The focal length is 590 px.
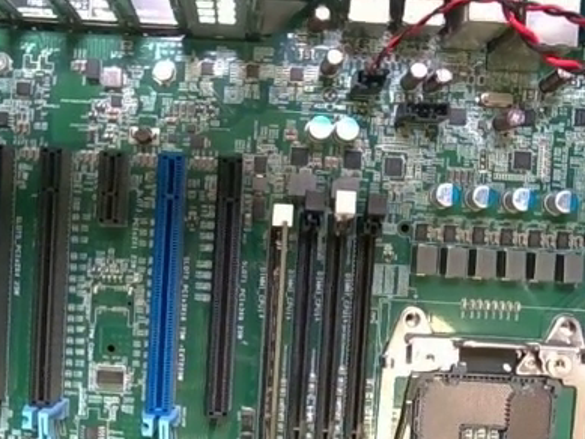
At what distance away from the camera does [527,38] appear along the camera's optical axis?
11.7 centimetres

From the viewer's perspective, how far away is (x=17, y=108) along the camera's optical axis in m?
0.207

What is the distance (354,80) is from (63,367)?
14.5 cm

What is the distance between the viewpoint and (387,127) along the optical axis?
0.219 meters

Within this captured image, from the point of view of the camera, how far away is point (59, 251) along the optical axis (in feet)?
0.671

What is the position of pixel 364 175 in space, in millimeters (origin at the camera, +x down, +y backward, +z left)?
(-16, -217, -26)

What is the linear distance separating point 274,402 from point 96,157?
10.9 cm

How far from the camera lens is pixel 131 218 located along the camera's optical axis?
210mm

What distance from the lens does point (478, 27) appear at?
200 millimetres

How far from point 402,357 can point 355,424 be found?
0.030 meters

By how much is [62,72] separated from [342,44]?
0.331 feet

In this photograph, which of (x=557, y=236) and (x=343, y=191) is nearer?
(x=343, y=191)

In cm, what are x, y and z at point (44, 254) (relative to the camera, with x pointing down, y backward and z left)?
(1.2, -20.0, 8.7)

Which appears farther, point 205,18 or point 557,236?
point 557,236

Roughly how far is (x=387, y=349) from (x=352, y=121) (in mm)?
82

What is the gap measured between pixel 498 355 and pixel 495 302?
1.9 cm

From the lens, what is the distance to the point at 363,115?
218mm

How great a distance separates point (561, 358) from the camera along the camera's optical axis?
0.214 meters

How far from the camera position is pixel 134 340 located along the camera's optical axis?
208mm

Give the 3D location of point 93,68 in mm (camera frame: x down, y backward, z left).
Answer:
(-54, -209, 71)

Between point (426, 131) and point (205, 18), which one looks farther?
point (426, 131)
